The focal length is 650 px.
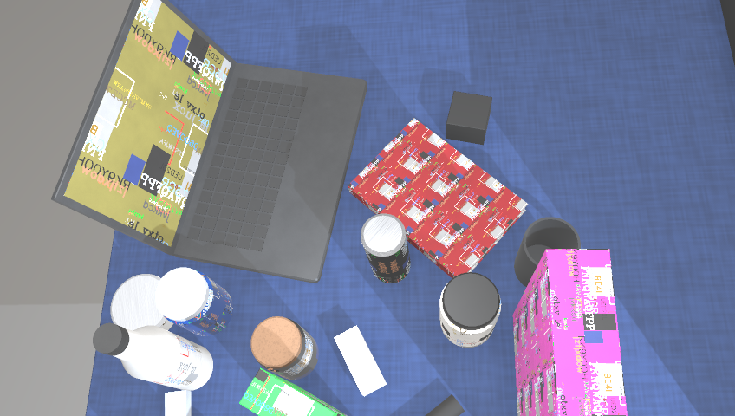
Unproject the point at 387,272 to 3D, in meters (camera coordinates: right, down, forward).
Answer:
(0.026, 0.081, 0.810)

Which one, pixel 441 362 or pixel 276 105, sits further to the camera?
pixel 276 105

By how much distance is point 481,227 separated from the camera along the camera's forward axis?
0.854m

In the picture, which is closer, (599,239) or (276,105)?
(599,239)

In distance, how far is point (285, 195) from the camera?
916 mm

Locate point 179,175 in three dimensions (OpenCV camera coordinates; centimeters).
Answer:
(-26.4, -4.6, 90.9)

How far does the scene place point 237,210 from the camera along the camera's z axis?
91.4cm

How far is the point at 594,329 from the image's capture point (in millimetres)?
537

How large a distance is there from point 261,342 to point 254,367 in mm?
119

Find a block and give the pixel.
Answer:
(360, 360)

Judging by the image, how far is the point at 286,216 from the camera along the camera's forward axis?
0.904 meters

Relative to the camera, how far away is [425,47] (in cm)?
99.3

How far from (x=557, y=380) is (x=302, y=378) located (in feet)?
1.303

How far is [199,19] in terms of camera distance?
3.472 ft

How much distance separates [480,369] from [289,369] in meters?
0.243

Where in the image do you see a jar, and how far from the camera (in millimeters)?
(469, 309), 716 millimeters

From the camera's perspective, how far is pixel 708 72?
926 millimetres

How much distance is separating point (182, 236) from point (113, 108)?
0.655 ft

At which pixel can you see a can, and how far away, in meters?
[387, 247], 0.744 meters
